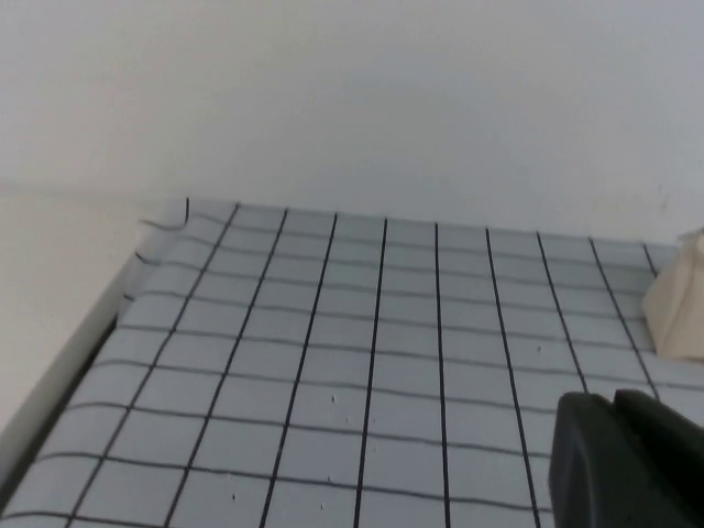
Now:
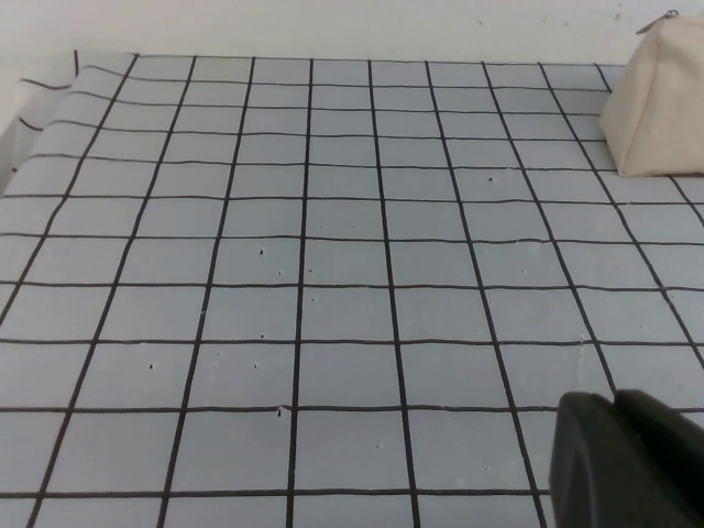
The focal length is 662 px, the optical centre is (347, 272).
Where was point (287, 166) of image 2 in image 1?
[359, 319]
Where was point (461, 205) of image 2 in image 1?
[511, 370]
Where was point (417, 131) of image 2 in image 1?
[475, 294]
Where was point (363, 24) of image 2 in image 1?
[434, 194]
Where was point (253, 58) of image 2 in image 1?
[336, 214]
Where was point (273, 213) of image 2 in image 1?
[345, 362]
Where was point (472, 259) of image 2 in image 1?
[518, 424]
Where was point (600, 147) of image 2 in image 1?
[641, 327]
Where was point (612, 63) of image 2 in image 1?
[659, 244]
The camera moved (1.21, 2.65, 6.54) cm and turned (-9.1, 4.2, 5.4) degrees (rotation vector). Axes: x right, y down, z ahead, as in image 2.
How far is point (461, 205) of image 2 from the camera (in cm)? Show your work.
Same point in image 1: (511, 370)
Lens distortion: small
Corrected for the turn = (511, 370) rotated by (9.1, -4.2, -5.4) degrees = (462, 250)
Shift in y = 250 - 205 = 45 px
Pixels from centre = 250 - 272 = -22 px
Depth = (focal length × move down - pixels from centre × move ahead) / shift = (662 × 2.65 - (-22) × 6.54) / 45 = (1754.3 - (-143.88)) / 45 = 1898.18 / 45 = 42.2 cm
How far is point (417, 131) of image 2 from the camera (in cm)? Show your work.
Same point in image 1: (475, 294)
Lens distortion: small
Corrected for the turn = (475, 294) rotated by (9.1, -4.2, -5.4) degrees = (423, 179)
Shift in y = 179 - 131 = 48 px
Pixels from centre = 179 - 272 = -93 px
Depth = (focal length × move down - pixels from centre × move ahead) / shift = (662 × 2.65 - (-93) × 6.54) / 48 = (1754.3 - (-608.22)) / 48 = 2362.52 / 48 = 49.2 cm
